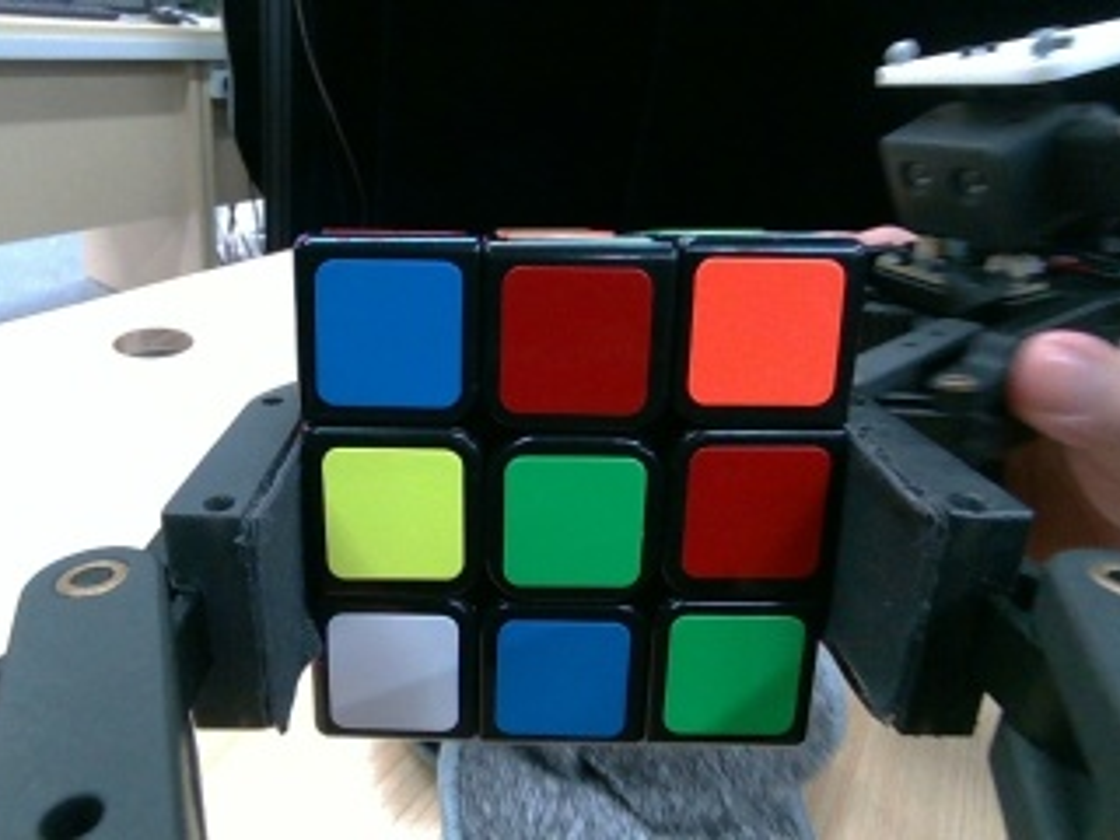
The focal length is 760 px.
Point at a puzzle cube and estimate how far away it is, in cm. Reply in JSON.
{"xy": [575, 502], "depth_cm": 8.9}
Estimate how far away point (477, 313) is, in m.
0.09
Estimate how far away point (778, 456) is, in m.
0.09
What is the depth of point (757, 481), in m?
0.09
